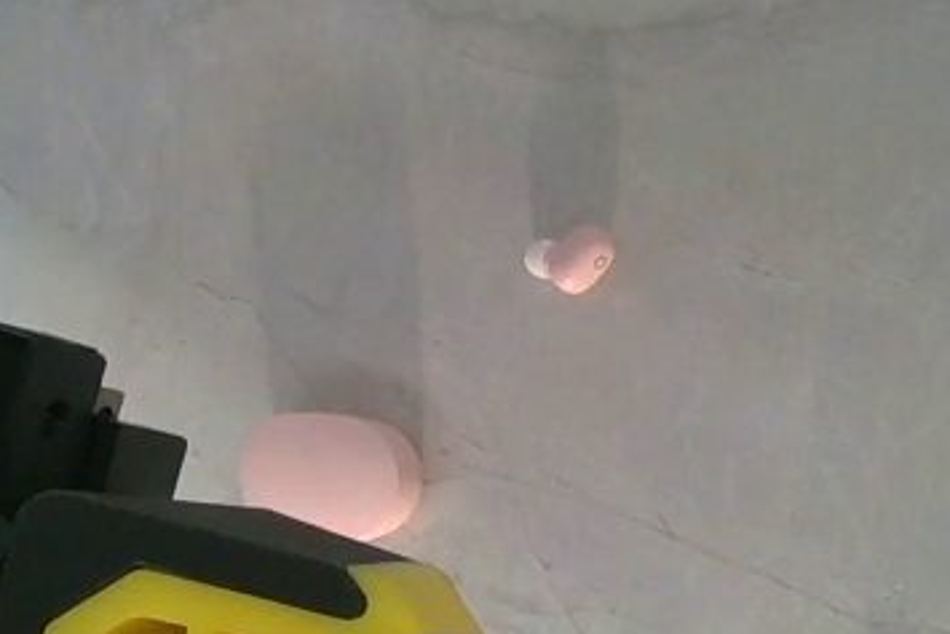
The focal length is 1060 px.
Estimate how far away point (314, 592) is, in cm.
11.5
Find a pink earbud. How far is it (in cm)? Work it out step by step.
Location: (571, 263)
Endpoints: (535, 275), (614, 249)
Span in pixels = sqrt((614 - 535)^2 + (275 - 249)^2) = 83 px
Real span: about 2.5 cm
Depth = focal length * real span / span in pixels = 1060 * 2.5 / 83 = 31.9 cm
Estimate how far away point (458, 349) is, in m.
0.342
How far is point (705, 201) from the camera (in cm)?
30.8
